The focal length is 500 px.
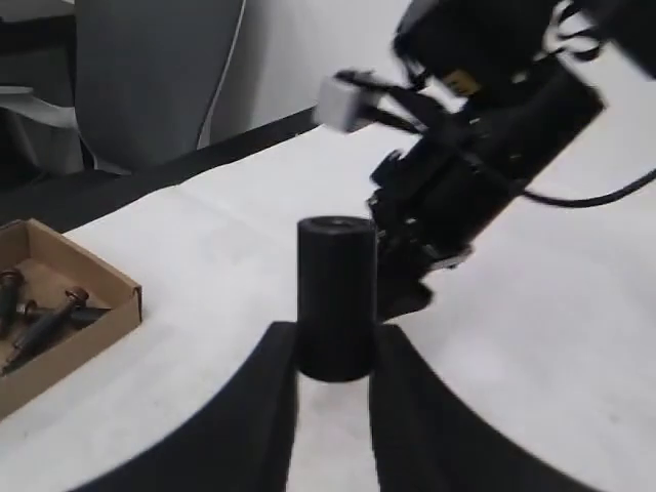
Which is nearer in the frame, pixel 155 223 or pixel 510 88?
pixel 510 88

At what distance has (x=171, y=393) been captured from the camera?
1.256ft

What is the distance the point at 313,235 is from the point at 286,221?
1.550 feet

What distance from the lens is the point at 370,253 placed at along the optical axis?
0.118 m

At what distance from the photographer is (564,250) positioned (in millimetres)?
596

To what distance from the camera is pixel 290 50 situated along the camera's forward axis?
92.8 centimetres

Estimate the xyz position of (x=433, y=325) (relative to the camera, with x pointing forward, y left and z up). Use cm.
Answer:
(47.0, -9.7, -9.4)

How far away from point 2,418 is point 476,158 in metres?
0.355

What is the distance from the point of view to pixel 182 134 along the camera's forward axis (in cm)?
96.0

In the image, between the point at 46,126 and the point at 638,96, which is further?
the point at 46,126

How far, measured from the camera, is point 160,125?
39.12 inches

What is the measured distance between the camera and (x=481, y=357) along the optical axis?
44.4 cm

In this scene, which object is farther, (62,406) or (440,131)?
(62,406)

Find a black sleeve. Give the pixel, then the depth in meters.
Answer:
[336, 287], 0.115 meters

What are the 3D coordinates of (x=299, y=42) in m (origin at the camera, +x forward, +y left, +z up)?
(0.910, 0.052, 0.326)

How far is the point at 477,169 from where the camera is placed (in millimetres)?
257

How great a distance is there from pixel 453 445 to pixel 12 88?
127.8 centimetres

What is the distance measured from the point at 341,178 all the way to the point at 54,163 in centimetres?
143.5
